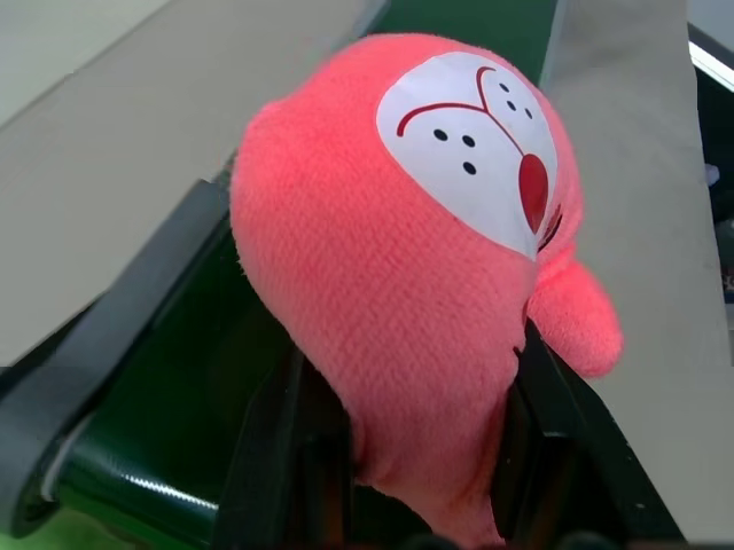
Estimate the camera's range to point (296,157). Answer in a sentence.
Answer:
From the lens, point (296,157) is about 2.8 inches away.
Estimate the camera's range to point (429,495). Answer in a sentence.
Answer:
From the lens, point (429,495) is about 3.0 inches away.
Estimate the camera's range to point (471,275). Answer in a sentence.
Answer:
From the lens, point (471,275) is about 2.6 inches away.
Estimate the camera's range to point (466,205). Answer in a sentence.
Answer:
From the lens, point (466,205) is about 2.8 inches away.
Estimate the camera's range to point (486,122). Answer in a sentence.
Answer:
From the lens, point (486,122) is about 3.3 inches away.
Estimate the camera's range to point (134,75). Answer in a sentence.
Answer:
From the lens, point (134,75) is about 9.4 inches away.
